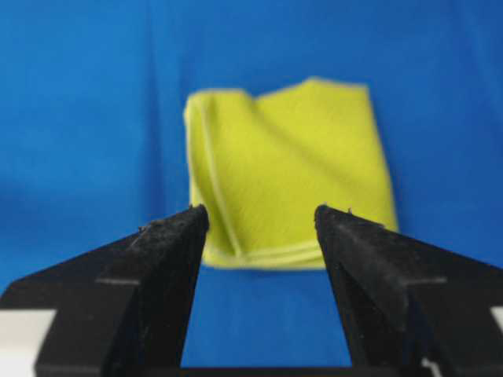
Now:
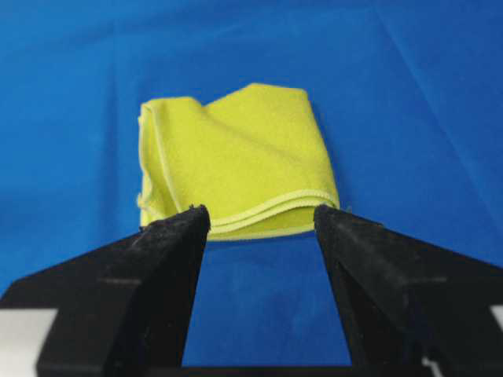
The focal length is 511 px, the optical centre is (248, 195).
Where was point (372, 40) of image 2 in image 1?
[438, 28]
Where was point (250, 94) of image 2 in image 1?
[306, 94]
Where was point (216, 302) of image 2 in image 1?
[266, 333]
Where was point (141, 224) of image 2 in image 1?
hidden
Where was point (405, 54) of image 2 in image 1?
[473, 50]
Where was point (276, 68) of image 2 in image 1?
[331, 56]
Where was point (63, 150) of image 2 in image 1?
[105, 141]
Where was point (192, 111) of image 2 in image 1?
[242, 111]
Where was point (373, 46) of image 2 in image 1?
[439, 36]
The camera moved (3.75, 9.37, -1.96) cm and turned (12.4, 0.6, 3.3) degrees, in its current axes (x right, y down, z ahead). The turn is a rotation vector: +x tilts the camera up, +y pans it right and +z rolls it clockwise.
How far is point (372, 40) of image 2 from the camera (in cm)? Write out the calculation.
Match in image 1: (438, 28)
Lens distortion: small
Corrected for the turn = (438, 28) rotated by (-12.4, -0.6, -3.3) degrees = (417, 135)
Shift in y = 135 − 40 = 95 px
Pixels from centre = 135 − 195 = -60 px
Depth = (focal length × move down − pixels from centre × move ahead) ÷ shift = (511 × 9.37 − (-60) × (-1.96)) ÷ 95 = (4788.07 − 117.6) ÷ 95 = 4670.47 ÷ 95 = 49.2 cm
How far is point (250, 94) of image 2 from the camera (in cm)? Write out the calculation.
Match in image 1: (306, 94)
Lens distortion: small
Corrected for the turn = (306, 94) rotated by (-12.4, -0.6, -3.3) degrees = (297, 203)
Shift in y = 203 − 94 = 109 px
Pixels from centre = 203 − 195 = 8 px
Depth = (focal length × move down − pixels from centre × move ahead) ÷ shift = (511 × 9.37 − 8 × (-1.96)) ÷ 109 = (4788.07 − (-15.68)) ÷ 109 = 4803.75 ÷ 109 = 44.1 cm
